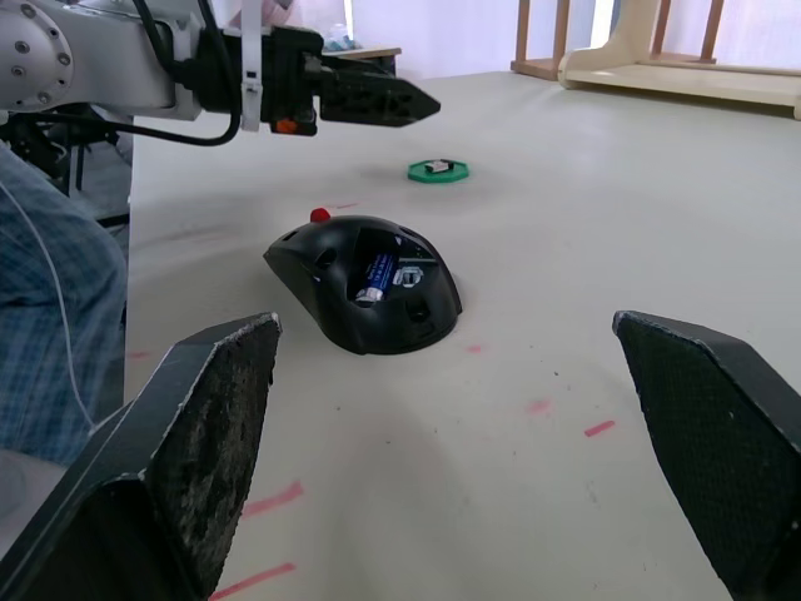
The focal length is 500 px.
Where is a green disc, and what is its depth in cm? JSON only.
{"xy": [434, 169], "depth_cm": 36.7}
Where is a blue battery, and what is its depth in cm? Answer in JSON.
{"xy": [382, 268], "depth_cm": 20.4}
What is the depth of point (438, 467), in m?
0.137
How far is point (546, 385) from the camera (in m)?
0.165
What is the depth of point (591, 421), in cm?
14.9
